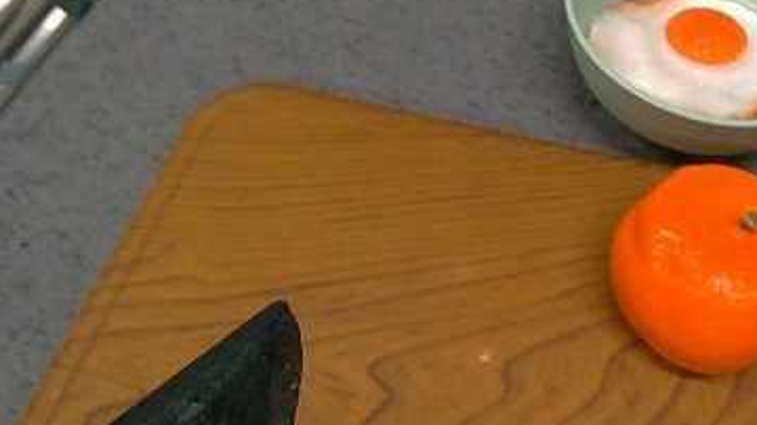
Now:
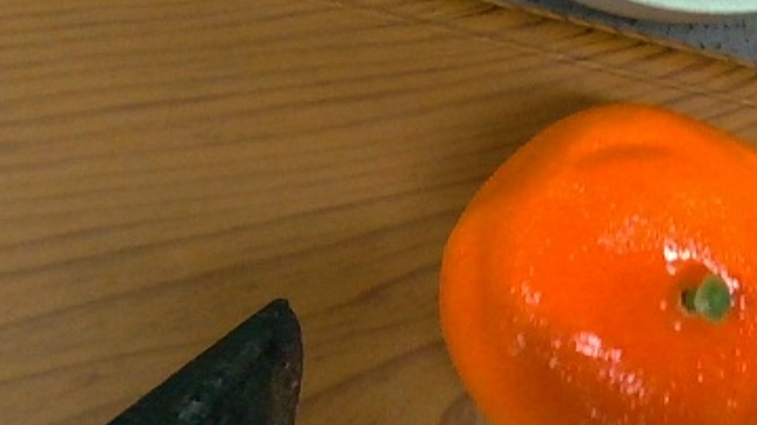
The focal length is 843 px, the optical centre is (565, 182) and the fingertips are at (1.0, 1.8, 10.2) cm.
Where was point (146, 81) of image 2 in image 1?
[442, 188]
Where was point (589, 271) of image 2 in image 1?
[691, 216]
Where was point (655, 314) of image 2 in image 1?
[726, 231]
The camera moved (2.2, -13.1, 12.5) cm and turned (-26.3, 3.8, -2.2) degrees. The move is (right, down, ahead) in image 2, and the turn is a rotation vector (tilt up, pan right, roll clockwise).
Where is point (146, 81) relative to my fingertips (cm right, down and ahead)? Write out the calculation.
In image 1: (442, 188)
Lens distortion: small
With the camera's turn undone = (442, 188) rotated by (26.3, -3.8, 2.2) degrees = (374, -237)
Disparity in y = -237 - 81 = -318 px
Pixels from centre = -237 - 182 = -419 px
Depth = (focal length * move down - pixels from centre * move ahead) / disparity = (843 * (-13.1) - (-419) * 12.5) / (-318) = (-11043.3 - (-5237.5)) / (-318) = -5805.8 / (-318) = 18.3 cm
Right of the camera = (x - centre x) * depth / focal length = (146 - 565) * 18.3 / 843 = -9.1 cm
Down from the camera = (y - centre y) * depth / focal length = (81 - 182) * 18.3 / 843 = -2.2 cm
From the fingertips = (right, down, depth) - fingertips = (-9.1, -2.2, 18.3) - (1.0, 1.8, 10.2) = (-10.1, -4.0, 8.1) cm
Would closing now pinch that exact spot? no
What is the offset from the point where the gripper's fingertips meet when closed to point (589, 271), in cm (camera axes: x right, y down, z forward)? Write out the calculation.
In image 1: (691, 216)
Lens distortion: small
With the camera's turn undone = (691, 216) rotated by (26.3, -3.8, 2.2) degrees = (649, -187)
Disparity in y = -187 - 271 = -458 px
Pixels from centre = -187 - 182 = -369 px
Depth = (focal length * move down - pixels from centre * move ahead) / disparity = (843 * (-13.1) - (-369) * 12.5) / (-458) = (-11043.3 - (-4612.5)) / (-458) = -6430.8 / (-458) = 14.0 cm
Right of the camera = (x - centre x) * depth / focal length = (589 - 565) * 14.0 / 843 = 0.4 cm
Down from the camera = (y - centre y) * depth / focal length = (271 - 182) * 14.0 / 843 = 1.5 cm
From the fingertips = (right, down, depth) - fingertips = (0.4, 1.5, 14.0) - (1.0, 1.8, 10.2) = (-0.6, -0.3, 3.8) cm
Would closing now pinch that exact spot? no
